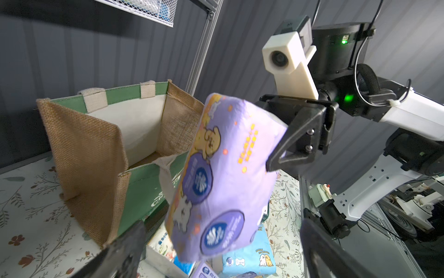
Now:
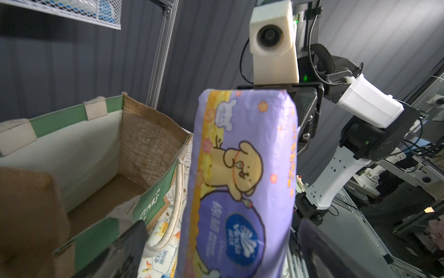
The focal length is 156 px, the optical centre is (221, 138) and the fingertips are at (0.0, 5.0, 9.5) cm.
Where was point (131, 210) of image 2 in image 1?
[169, 164]
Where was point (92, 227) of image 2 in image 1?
[142, 167]
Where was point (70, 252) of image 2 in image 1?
[127, 180]
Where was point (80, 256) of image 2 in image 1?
[130, 188]
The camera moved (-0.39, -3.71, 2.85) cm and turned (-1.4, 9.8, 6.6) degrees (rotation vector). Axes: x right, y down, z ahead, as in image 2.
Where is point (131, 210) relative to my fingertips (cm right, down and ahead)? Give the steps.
Match in image 1: (169, 164)
Lens distortion: small
With the camera's turn undone = (169, 164) rotated by (1.4, -9.8, -6.6) degrees = (141, 170)
Parallax in y = 170 - 210 = -40 px
Pixels from centre = 170 - 138 = 32 px
Depth = (focal length * move down - pixels from centre * move ahead) / parallax = (156 * (-3.71) - 32 * 2.85) / (-40) = (-578.76 - 91.2) / (-40) = -669.96 / (-40) = 16.7 cm
Right of the camera ≈ -9.7 cm
Down from the camera ≈ 7.3 cm
Offset = (right, down, depth) - fingertips = (-9.7, 7.3, 16.7) - (0.0, 5.0, 9.5) = (-9.7, 2.3, 7.2) cm
If I closed now, would that point be between the fingertips? no
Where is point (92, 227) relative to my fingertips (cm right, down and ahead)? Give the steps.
Match in image 1: (142, 167)
Lens distortion: small
With the camera's turn undone = (142, 167) rotated by (1.4, -9.8, -6.6) degrees = (110, 177)
Parallax in y = 177 - 227 = -50 px
Pixels from centre = 177 - 138 = 39 px
Depth = (focal length * move down - pixels from centre * move ahead) / parallax = (156 * (-3.71) - 39 * 2.85) / (-50) = (-578.76 - 111.15) / (-50) = -689.91 / (-50) = 13.8 cm
Right of the camera ≈ -11.5 cm
Down from the camera ≈ 7.4 cm
Offset = (right, down, depth) - fingertips = (-11.5, 7.4, 13.8) - (0.0, 5.0, 9.5) = (-11.5, 2.4, 4.3) cm
If I closed now, would that point be between the fingertips? no
